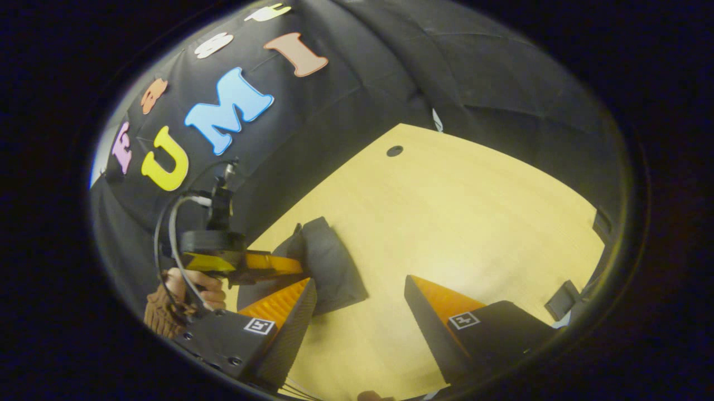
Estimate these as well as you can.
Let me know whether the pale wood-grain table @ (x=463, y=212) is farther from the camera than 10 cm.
yep
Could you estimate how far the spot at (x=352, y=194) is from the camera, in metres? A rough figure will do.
Close to 0.50 m.
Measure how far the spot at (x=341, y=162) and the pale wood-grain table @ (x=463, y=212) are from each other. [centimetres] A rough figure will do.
My estimate is 64 cm.
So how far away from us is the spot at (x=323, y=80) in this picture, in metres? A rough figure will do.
I'd say 0.58 m.
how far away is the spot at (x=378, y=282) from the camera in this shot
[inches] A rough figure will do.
Close to 11 in.
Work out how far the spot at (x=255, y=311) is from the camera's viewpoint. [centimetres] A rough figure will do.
It's about 8 cm away.
